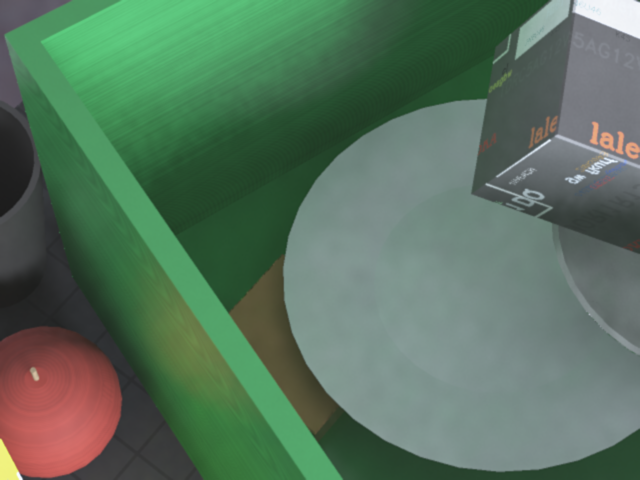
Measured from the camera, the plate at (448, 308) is 68.0 cm away.
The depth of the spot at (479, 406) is 64.9 cm.
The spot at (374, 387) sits 65.1 cm from the camera.
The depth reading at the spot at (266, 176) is 72.9 cm.
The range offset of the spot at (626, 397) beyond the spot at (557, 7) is 9.0 cm.
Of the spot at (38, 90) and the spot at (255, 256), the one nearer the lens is the spot at (38, 90).
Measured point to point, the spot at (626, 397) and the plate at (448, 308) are 9.6 cm apart.
